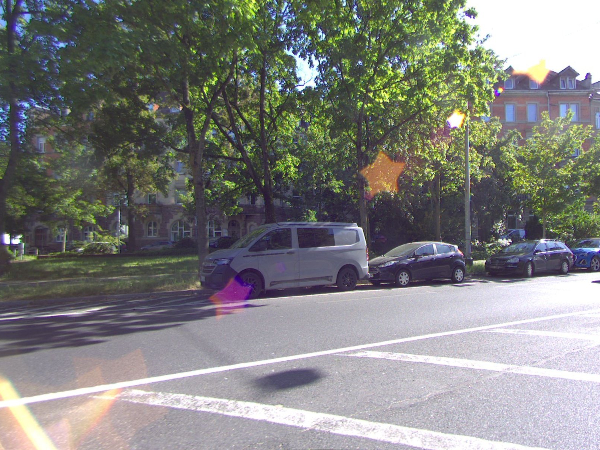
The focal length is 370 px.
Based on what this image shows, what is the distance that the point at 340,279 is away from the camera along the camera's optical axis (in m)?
11.0

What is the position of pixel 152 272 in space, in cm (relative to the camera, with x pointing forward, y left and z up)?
(1431, 555, -174)

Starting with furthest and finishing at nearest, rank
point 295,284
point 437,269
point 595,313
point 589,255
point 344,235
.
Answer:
point 589,255, point 437,269, point 344,235, point 295,284, point 595,313

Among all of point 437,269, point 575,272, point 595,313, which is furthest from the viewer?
point 575,272

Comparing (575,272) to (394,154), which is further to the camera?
(394,154)

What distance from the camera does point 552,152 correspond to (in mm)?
18422

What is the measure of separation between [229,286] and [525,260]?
11880mm

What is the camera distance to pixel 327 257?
1077cm

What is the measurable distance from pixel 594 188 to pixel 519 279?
1402cm

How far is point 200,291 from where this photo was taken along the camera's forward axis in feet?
36.5

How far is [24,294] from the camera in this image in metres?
9.91

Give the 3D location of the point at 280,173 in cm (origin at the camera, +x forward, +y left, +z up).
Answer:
(2904, 148, 384)

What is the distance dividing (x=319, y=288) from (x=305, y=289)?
0.42 m

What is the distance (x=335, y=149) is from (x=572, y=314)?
14980 mm

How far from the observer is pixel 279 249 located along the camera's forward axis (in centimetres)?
1010

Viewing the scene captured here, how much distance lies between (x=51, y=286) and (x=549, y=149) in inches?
874

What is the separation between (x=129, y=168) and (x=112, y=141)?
1505 cm

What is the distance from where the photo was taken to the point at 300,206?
130 feet

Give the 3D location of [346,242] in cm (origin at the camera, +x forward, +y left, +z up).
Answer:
(1120, -143, -52)

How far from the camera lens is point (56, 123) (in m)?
14.9

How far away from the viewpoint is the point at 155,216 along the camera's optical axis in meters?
43.5

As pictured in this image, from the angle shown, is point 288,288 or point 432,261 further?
point 432,261

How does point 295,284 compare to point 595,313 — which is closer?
point 595,313
